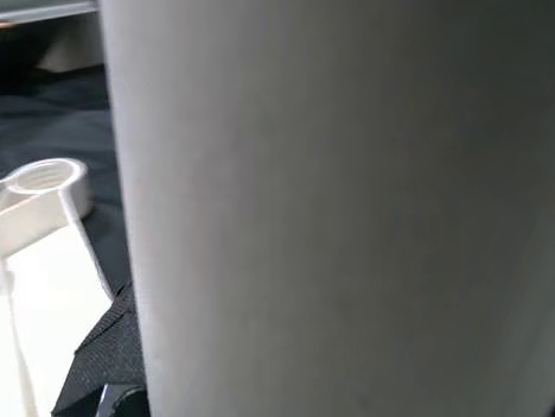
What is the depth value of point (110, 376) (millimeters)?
63 mm or so.
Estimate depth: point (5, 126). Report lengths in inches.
Maybe 17.6 in.
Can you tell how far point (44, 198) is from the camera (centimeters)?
The depth is 27.0 cm.
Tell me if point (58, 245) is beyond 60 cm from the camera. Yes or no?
no
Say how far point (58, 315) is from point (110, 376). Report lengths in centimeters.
roughly 19.5 cm
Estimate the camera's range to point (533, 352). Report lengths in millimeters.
55 mm or so.
